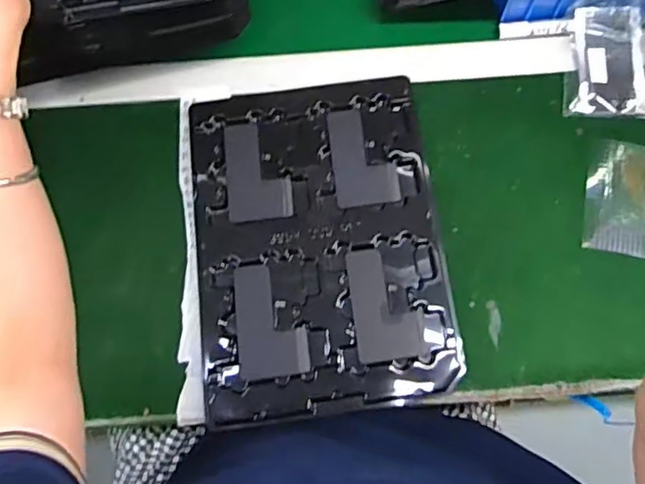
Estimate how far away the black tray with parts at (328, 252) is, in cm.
53.8
